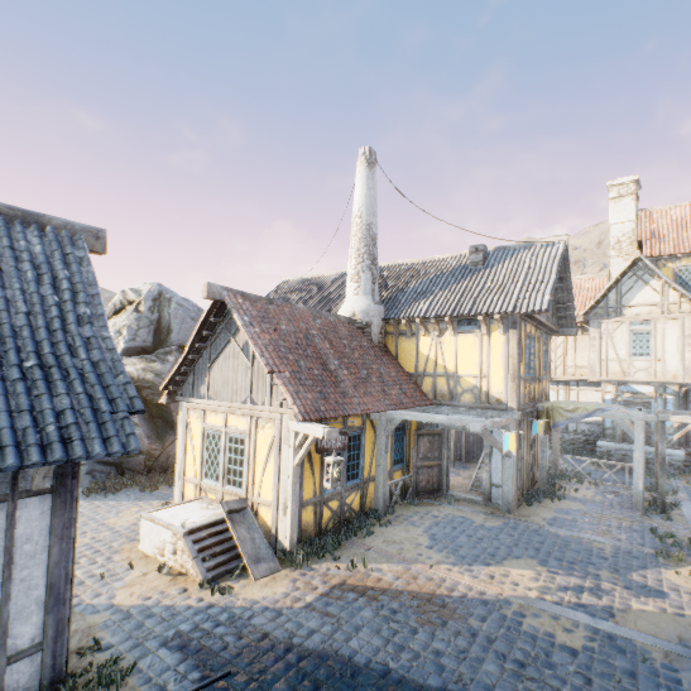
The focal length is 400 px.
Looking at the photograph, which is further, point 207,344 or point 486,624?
point 207,344

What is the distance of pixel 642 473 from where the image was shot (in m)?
12.3

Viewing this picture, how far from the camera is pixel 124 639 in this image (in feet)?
19.0

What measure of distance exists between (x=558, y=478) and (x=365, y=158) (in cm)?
1429

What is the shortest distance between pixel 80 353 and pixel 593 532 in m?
12.1

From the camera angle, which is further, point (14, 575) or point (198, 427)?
point (198, 427)

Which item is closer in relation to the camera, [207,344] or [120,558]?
[120,558]

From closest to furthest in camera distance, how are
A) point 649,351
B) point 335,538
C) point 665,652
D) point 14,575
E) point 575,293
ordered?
point 14,575 < point 665,652 < point 335,538 < point 649,351 < point 575,293

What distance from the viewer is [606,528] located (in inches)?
417

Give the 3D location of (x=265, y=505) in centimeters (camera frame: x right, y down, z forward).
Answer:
(-174, 354, 883)

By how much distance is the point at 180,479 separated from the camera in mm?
10735

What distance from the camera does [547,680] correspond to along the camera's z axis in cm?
516

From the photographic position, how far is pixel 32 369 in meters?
4.54

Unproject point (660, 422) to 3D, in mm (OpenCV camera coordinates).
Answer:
(9649, 2379, 12134)

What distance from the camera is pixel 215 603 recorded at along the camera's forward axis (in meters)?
6.74

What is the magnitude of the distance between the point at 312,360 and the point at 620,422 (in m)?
10.2

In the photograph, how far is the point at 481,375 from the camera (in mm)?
12595

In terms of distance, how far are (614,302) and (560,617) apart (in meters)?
17.7

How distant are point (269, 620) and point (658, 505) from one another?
12156mm

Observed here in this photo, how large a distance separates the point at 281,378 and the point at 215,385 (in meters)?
2.46

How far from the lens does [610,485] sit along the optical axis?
15.0 metres

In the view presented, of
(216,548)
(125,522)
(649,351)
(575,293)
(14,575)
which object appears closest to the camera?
(14,575)

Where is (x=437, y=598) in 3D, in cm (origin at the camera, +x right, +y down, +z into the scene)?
(164, 450, 704)
